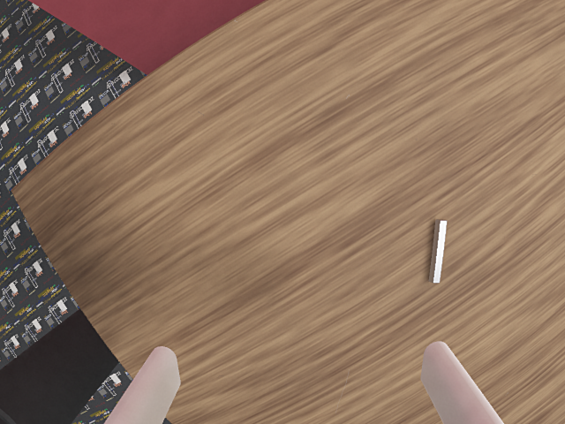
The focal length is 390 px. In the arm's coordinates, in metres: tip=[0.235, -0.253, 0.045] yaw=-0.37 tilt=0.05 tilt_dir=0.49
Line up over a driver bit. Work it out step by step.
Driver bit: pixel (438, 251)
Spot straight below the gripper: (292, 276)
Error right in the image ≈ 0.090 m
Error up in the image ≈ 0.014 m
Image right, in the arm's axes = (cos(yaw), sin(yaw)) = (cos(-0.37), sin(-0.37)) = (0.932, -0.362)
Image up, in the arm's axes = (-sin(yaw), cos(yaw)) = (0.362, 0.932)
Move = error right × image right + error up × image up = 0.090 × (0.932, -0.362) + 0.014 × (0.362, 0.932) = (0.089, -0.020) m
Goal = tip + move = (0.235, -0.253) + (0.089, -0.020) = (0.324, -0.273) m
Length of the move = √(0.089² + (-0.020)²) = 0.091 m
Lined up before the move (within 0.02 m)? 0.091 ≥ 0.02, so no
